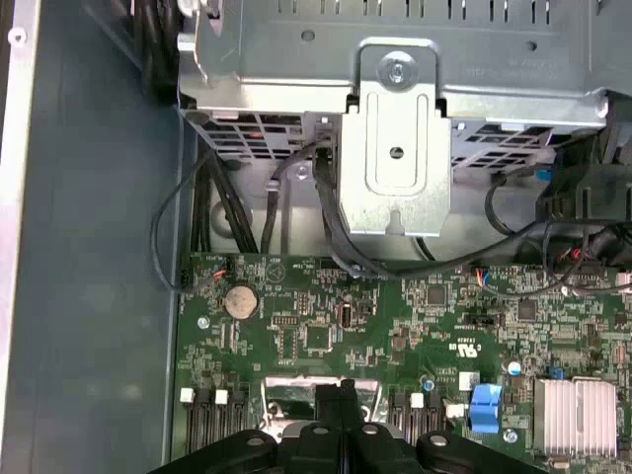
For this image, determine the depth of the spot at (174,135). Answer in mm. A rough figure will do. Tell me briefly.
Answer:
The depth of the spot at (174,135) is 231 mm.
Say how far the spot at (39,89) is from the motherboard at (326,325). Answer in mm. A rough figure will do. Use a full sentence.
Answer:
Taking depth into account, the spot at (39,89) and the motherboard at (326,325) are 188 mm apart.
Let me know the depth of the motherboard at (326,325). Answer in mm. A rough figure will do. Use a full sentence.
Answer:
Measured from the camera, the motherboard at (326,325) is 246 mm away.
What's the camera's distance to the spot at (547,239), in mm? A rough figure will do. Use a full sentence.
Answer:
Relative to the camera, the spot at (547,239) sits at a depth of 244 mm.
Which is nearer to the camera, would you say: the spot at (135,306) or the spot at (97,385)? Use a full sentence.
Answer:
In the comparison between the spot at (135,306) and the spot at (97,385), the closer to the camera is the spot at (97,385).
